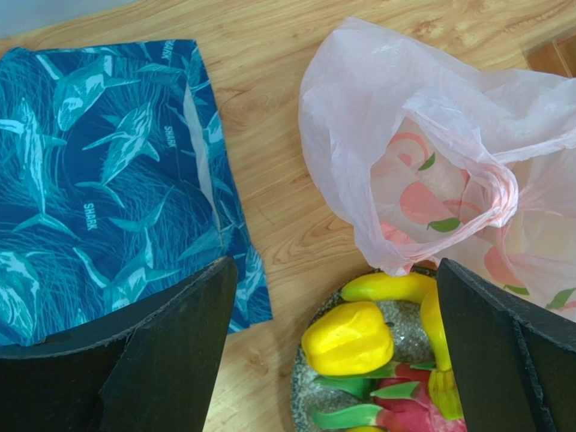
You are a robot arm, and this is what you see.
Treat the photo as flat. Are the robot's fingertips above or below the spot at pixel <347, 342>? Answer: Above.
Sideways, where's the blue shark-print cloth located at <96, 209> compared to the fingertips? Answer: 230 mm left.
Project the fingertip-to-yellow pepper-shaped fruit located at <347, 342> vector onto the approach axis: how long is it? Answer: 75 mm.
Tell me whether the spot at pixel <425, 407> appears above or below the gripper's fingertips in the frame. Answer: Below.
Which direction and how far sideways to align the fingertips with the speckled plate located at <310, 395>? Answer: 31 mm left.
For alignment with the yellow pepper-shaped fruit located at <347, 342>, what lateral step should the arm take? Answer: 9 mm right.
